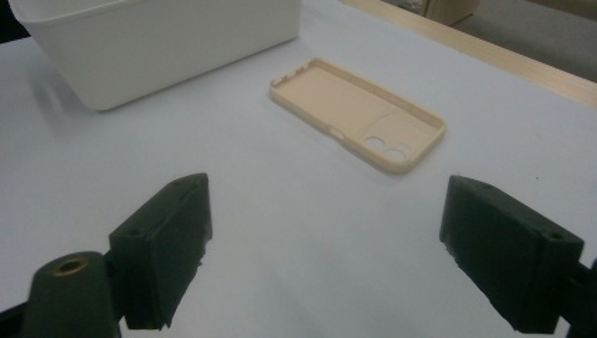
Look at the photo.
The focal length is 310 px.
Based on this photo, what's the distance between the white bin at x=162, y=35 and pixel x=547, y=62? -> 1.984 meters
Could you estimate how far pixel x=492, y=202 is from the camera? -> 0.079 meters
Tell which is farther away: the white bin at x=162, y=35 or pixel x=590, y=234. -> the white bin at x=162, y=35
Which is further off, pixel x=313, y=62 or pixel x=45, y=183? -> pixel x=313, y=62
Compute the norm of the vector from the beige case at x=359, y=111 to pixel x=492, y=202. -> 0.231 meters
Quick one: depth of the beige case at x=359, y=111? -> 0.300 meters
Say the depth of pixel x=449, y=206. -> 0.095 meters
Between pixel x=423, y=283 and pixel x=547, y=62, which is nearer the lens? -> pixel x=423, y=283
